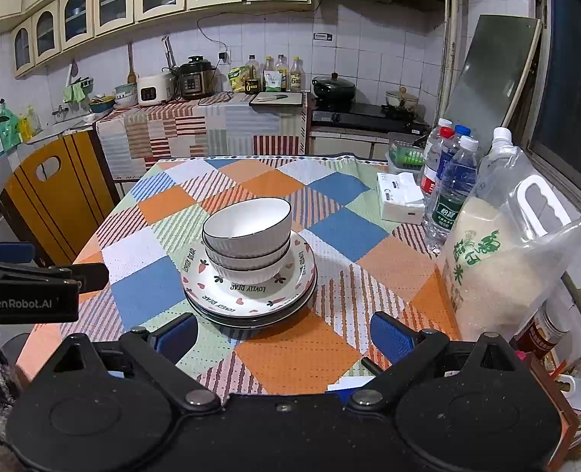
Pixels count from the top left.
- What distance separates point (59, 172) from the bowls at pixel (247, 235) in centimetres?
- The distance of point (59, 172) from the bowls at pixel (247, 235) is about 69.4 cm.
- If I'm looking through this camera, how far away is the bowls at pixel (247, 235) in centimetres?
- From the viewpoint of this photo, the bowls at pixel (247, 235) is 30.1 cm away.
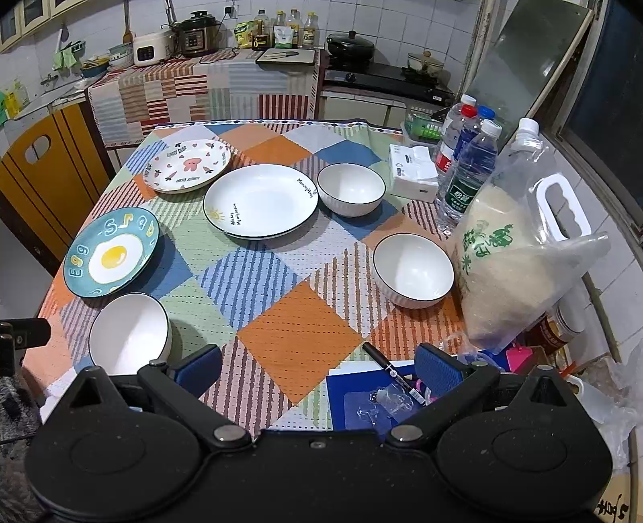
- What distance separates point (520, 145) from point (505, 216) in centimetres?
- The distance of point (520, 145) from point (505, 216) is about 10.5 cm.
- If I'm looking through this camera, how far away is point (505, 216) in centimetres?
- From the viewpoint of this photo, point (505, 216) is 33.8 cm away.
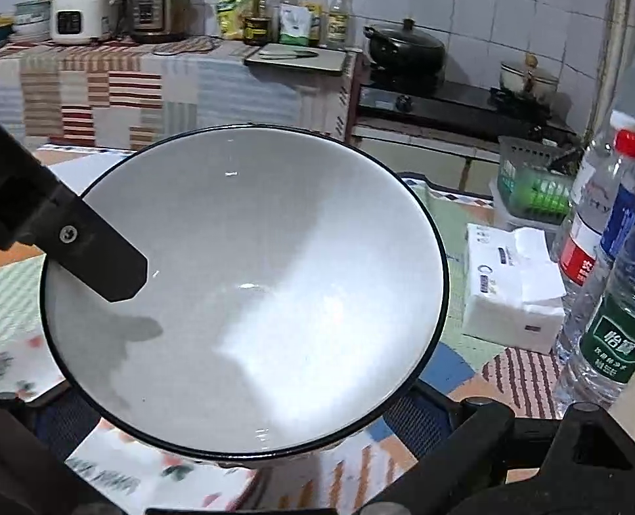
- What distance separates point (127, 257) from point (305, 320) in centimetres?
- The distance of point (127, 257) from point (305, 320) is about 6.3 cm.
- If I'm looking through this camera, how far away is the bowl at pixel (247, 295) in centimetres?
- From the viewpoint of this photo, the bowl at pixel (247, 295) is 16.9 cm away.
